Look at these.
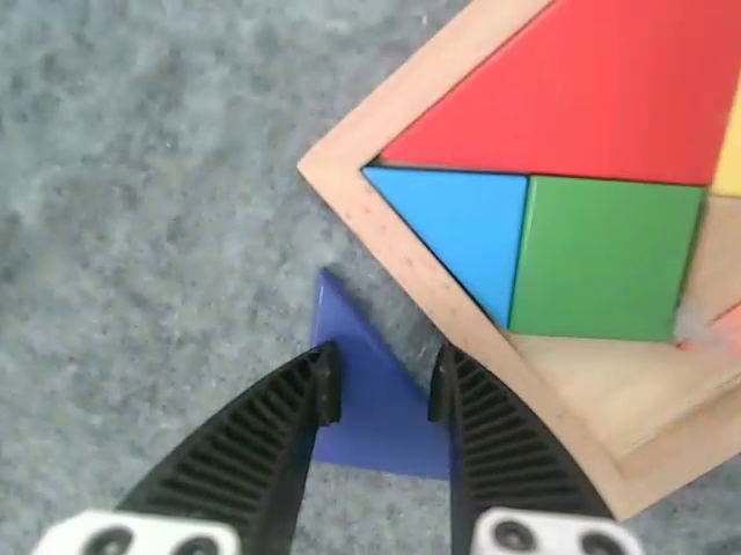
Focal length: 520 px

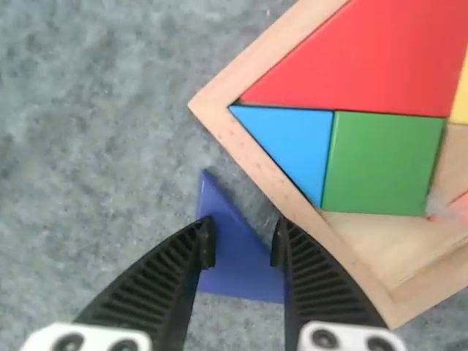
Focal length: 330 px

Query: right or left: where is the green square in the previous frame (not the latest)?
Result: right
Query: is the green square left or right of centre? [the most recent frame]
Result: right
